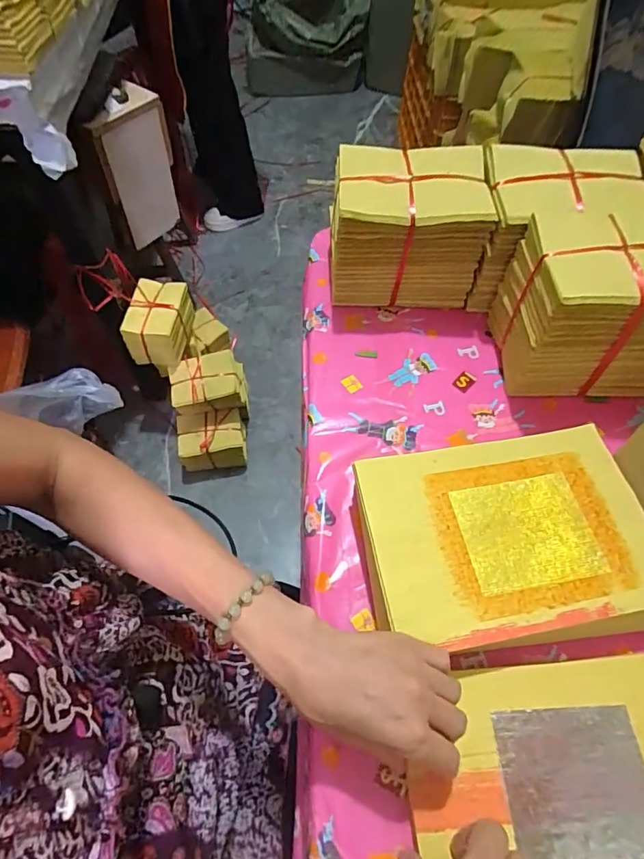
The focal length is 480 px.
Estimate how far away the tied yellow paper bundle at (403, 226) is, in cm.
55.5
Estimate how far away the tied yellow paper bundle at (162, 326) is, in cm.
116.4
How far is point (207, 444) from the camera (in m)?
1.221
